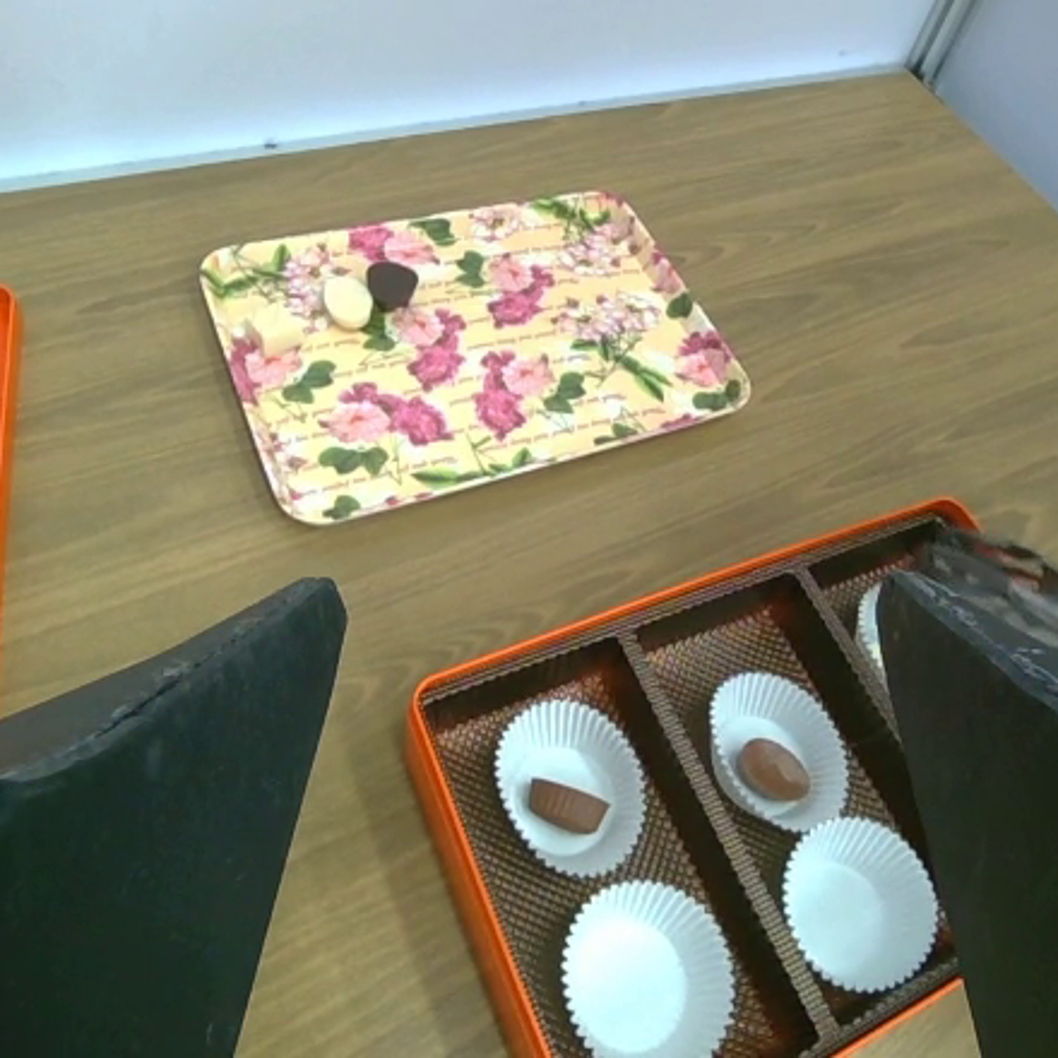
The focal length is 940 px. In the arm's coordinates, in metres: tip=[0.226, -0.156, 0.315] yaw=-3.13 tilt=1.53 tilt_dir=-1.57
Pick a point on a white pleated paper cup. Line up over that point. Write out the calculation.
White pleated paper cup: pixel (648, 975)
Going straight down, the gripper lands at: (475, 949)
Offset right in the picture ≈ 0.073 m
Offset up in the picture ≈ -0.005 m
Picture right, in the arm's axes = (cos(yaw), sin(yaw)) = (cos(-3.13), sin(-3.13)) = (-1.000, -0.012)
Picture up, in the arm's axes = (-sin(yaw), cos(yaw)) = (0.012, -1.000)
Move = offset right × picture right + offset up × picture up = 0.073 × (-1.000, -0.012) + (-0.005) × (0.012, -1.000) = (-0.073, 0.004) m
New position = tip + move = (0.226, -0.156) + (-0.073, 0.004) = (0.153, -0.152) m
Distance to move = √((-0.073)² + 0.004²) = 0.073 m
Lined up before moving (within 0.02 m)? 0.073 ≥ 0.02, so no
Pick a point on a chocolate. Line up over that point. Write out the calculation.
Chocolate: pixel (765, 763)
Going straight down, the gripper lands at: (475, 949)
Offset right in the picture ≈ 0.131 m
Offset up in the picture ≈ 0.088 m
Picture right, in the arm's axes = (cos(yaw), sin(yaw)) = (cos(-3.13), sin(-3.13)) = (-1.000, -0.012)
Picture up, in the arm's axes = (-sin(yaw), cos(yaw)) = (0.012, -1.000)
Move = offset right × picture right + offset up × picture up = 0.131 × (-1.000, -0.012) + 0.088 × (0.012, -1.000) = (-0.130, -0.090) m
New position = tip + move = (0.226, -0.156) + (-0.130, -0.090) = (0.096, -0.246) m
Distance to move = √((-0.130)² + (-0.090)²) = 0.158 m
Lined up before moving (within 0.02 m)? 0.158 ≥ 0.02, so no
